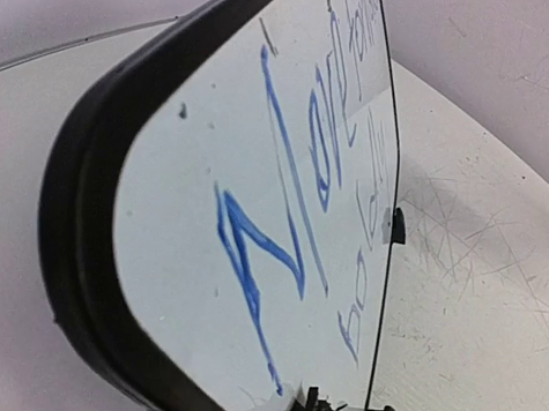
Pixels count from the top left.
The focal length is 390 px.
Prompt: From where this photo was taken, how far away is pixel x=80, y=34 in centimeters? Return JSON.
Response: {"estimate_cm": 40.4}

Prompt: Is pixel x=341, y=225 or is pixel x=224, y=162 the farther one from the camera? Return JSON.
Response: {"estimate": "pixel x=341, y=225"}

Prompt: If I'm looking through this camera, how far away is pixel x=244, y=186 in centimeters? Return JSON.
Response: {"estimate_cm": 6.7}

Prompt: From where the camera is, is pixel x=548, y=342 the more distant one compared to pixel x=313, y=224? Return JSON.
Response: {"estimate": true}

Prompt: Estimate the camera's range to pixel x=339, y=234. I need it in centimeters. Return JSON.
Response: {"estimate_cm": 13.0}

